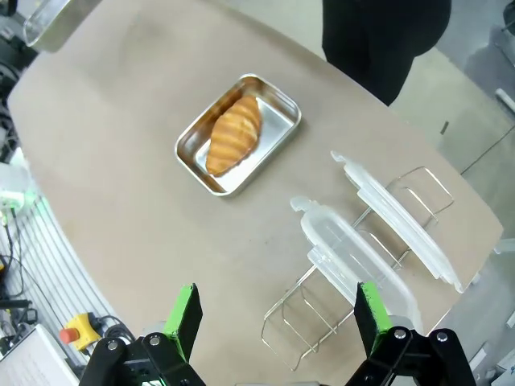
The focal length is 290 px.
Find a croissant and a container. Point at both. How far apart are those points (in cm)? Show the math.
Croissant: at (236, 130), depth ≈ 43.8 cm
Container: at (282, 114), depth ≈ 47.1 cm
Offset in the image plane ≈ 8.1 cm
Depth offset = 47.1 - 43.8 = 3.3 cm
Distance = √(offset in the image plane² + depth offset²) = √(8.1² + 3.3²) = 8.7 cm
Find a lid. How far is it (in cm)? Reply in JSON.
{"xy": [331, 257], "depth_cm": 26.7}
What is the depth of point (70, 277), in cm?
65.1
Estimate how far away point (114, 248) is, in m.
0.491
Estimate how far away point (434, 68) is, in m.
1.321
